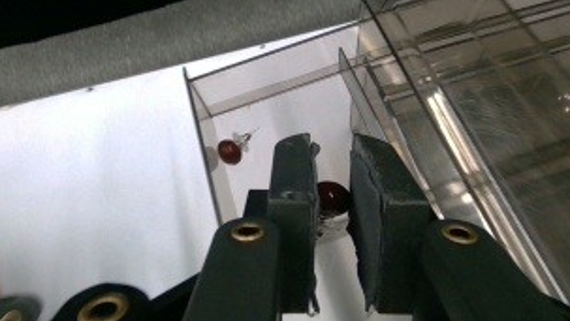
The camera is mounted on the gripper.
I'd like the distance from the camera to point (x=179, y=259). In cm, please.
Maybe 23.4 centimeters.
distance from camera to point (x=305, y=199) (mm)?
79 millimeters, roughly.
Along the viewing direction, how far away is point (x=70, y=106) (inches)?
I'd estimate 11.2 inches.
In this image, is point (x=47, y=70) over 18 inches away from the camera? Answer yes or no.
yes
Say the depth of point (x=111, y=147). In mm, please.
269 millimeters or so.
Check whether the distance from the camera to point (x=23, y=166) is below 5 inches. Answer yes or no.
no
